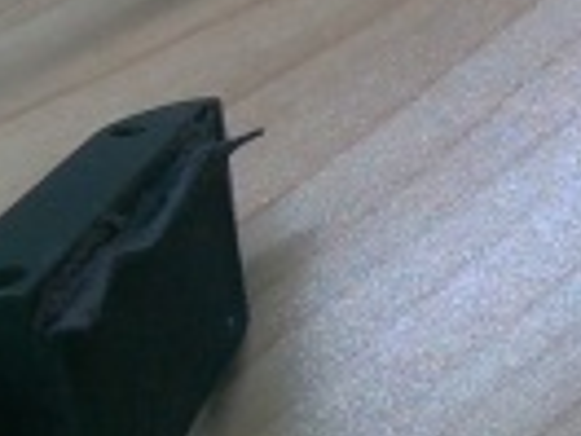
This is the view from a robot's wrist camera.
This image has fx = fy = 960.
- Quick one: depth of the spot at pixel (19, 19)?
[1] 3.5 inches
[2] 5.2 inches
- 2
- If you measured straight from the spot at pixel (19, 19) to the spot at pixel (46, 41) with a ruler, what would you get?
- 0.2 inches
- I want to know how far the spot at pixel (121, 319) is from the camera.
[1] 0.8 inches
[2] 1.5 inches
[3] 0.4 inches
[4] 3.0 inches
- 4
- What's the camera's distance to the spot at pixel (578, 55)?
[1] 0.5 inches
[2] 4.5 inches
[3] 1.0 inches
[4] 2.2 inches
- 2
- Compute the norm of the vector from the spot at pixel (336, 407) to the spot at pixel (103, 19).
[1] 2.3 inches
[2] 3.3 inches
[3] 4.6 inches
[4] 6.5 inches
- 1
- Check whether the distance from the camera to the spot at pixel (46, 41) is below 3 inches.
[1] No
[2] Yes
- 1
